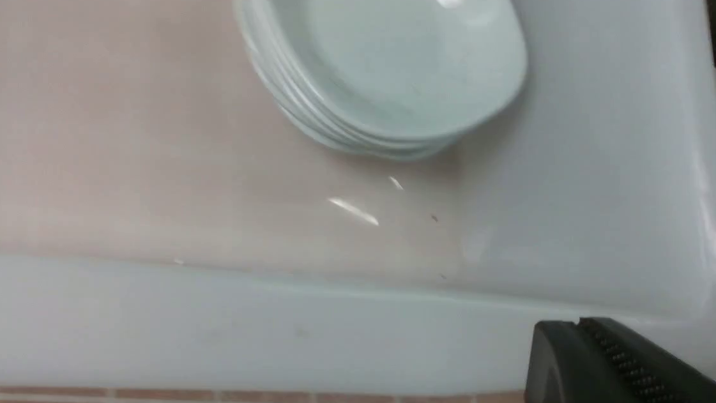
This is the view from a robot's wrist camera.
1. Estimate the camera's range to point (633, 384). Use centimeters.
9.2 cm.
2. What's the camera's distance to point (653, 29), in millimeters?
240 mm.
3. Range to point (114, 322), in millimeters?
133 mm.
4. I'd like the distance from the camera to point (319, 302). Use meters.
0.151 m.
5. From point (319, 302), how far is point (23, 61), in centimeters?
20.9 cm.
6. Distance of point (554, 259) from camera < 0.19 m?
No.
